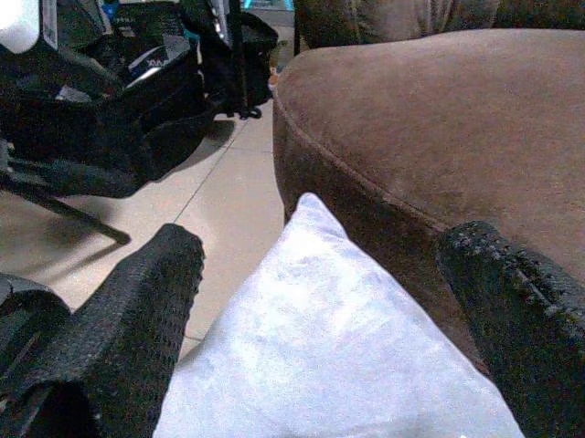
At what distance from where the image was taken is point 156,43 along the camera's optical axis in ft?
3.508

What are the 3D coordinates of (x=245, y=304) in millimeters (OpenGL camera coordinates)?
(-37, -72, -302)

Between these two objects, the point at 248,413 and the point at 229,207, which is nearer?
the point at 248,413

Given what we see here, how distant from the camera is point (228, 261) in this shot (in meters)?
0.727

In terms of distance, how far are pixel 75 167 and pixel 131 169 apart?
0.371ft

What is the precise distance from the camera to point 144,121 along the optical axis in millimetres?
837

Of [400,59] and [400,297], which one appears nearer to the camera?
[400,297]

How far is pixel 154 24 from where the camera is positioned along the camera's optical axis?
1031 mm

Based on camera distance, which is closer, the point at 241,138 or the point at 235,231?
the point at 235,231

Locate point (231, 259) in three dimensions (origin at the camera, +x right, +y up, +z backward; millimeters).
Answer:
(-117, -85, -729)

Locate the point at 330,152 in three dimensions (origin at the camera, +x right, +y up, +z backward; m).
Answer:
(0.036, 0.059, -0.339)

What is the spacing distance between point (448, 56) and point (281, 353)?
1.143 feet

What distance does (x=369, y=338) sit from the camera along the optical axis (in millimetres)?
243

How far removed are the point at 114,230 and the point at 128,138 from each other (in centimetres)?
21.6

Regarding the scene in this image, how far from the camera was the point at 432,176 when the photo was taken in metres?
0.276

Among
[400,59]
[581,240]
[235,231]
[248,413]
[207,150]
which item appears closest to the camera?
[581,240]

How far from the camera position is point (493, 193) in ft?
0.839

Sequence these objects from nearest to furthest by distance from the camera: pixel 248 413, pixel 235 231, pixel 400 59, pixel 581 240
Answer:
pixel 581 240 → pixel 248 413 → pixel 400 59 → pixel 235 231

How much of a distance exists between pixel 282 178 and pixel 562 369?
40.5 cm

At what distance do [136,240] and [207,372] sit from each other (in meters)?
0.534

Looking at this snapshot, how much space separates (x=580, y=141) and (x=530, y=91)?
7.3 centimetres

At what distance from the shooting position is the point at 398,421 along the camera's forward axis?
0.727 ft

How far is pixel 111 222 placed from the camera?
2.683ft
